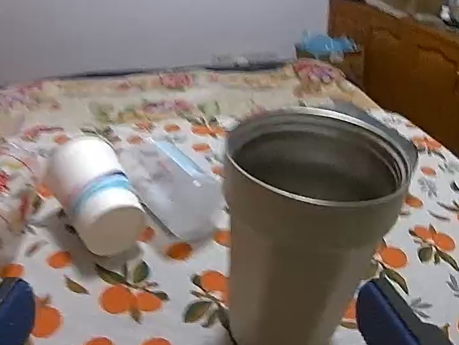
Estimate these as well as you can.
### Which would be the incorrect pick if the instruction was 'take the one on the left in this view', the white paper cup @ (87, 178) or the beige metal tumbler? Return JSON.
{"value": "the beige metal tumbler"}

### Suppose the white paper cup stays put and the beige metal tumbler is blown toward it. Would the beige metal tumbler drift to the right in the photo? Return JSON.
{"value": "no"}

